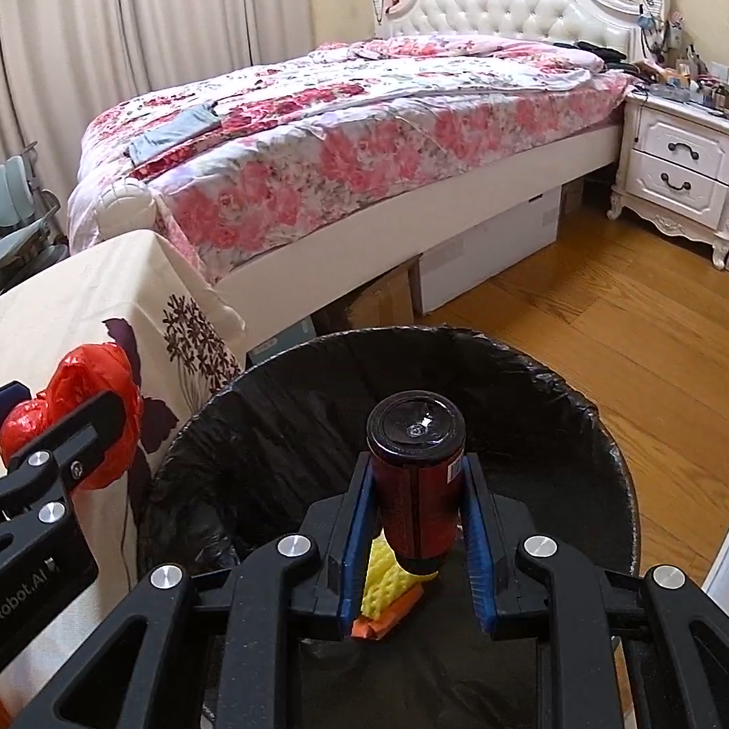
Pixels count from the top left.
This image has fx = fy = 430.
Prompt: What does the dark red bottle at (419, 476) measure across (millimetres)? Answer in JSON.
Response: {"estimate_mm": 22}

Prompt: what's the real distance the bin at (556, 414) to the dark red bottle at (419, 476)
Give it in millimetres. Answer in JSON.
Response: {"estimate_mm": 171}

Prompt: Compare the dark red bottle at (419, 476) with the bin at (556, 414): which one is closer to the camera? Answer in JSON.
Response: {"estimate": "dark red bottle"}

